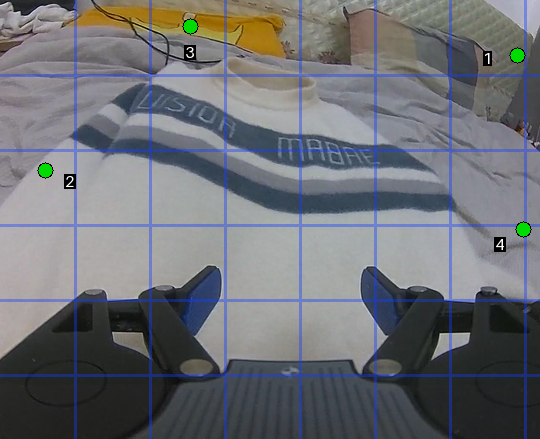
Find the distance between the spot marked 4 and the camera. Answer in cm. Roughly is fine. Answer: 45
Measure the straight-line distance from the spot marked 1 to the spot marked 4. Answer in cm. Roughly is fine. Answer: 122
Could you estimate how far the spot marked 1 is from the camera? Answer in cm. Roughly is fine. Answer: 103
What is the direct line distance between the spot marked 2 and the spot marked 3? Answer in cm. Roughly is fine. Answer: 68
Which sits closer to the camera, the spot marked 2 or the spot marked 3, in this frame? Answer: spot marked 2
